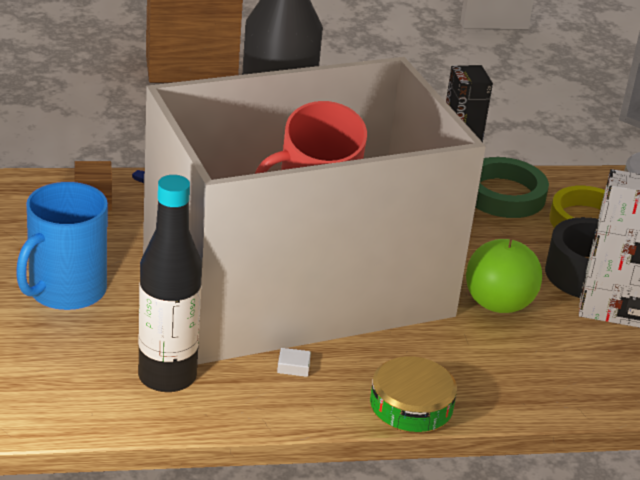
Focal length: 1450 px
Any idea how wide the bottle at (170, 294) is?
Answer: 6 cm
I want to know how far the can is from the camera.
Answer: 144 cm
The block at (294, 362) — how wide is it in reality?
Answer: 3 cm
How much is the width of the can?
Answer: 8 cm
I need the actual distance from the roll of tape at (512, 202) to the bottle at (170, 294), not the on-screen one.
Answer: 54 cm
